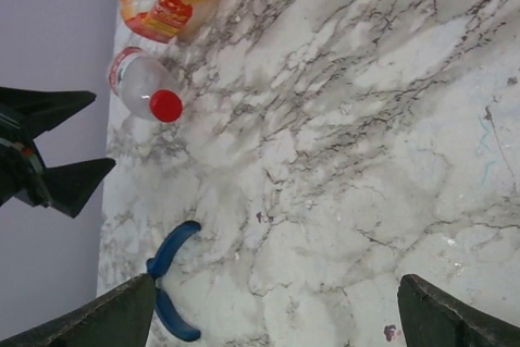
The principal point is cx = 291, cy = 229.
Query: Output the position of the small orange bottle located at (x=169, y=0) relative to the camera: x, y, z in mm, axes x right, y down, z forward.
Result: (-119, -222, 410)
